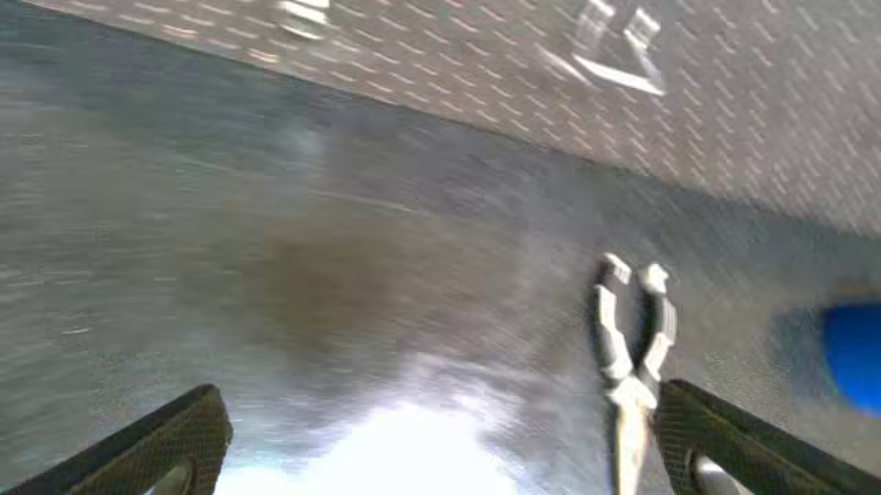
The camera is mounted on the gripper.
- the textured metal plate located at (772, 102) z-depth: 27.9 cm.
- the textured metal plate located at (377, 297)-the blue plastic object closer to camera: The textured metal plate.
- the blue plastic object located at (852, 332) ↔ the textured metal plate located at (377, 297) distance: 37.2 cm.
